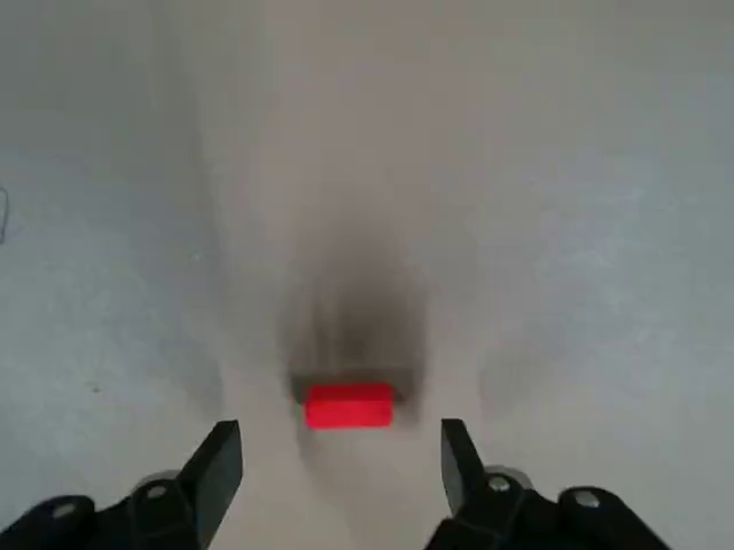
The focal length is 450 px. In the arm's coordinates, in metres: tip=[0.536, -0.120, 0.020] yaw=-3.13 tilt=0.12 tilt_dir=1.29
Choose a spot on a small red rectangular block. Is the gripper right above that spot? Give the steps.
Small red rectangular block: at (348, 406)
Where the gripper would land: (345, 423)
Offset right in the image ~ 0.001 m
Offset up in the image ~ 0.006 m
Image right, in the arm's axes = (cos(yaw), sin(yaw)) = (cos(-3.13), sin(-3.13)) = (-1.000, -0.012)
Image up, in the arm's axes = (-sin(yaw), cos(yaw)) = (0.012, -1.000)
Move = offset right * image right + offset up * image up = 0.001 * (-1.000, -0.012) + 0.006 * (0.012, -1.000) = (-0.001, -0.006) m
Target = tip + move = (0.536, -0.120) + (-0.001, -0.006) = (0.535, -0.126) m
Length of the move = sqrt((-0.001)**2 + (-0.006)**2) = 0.006 m
Lined up (within 0.02 m)? 0.006 < 0.02, so yes
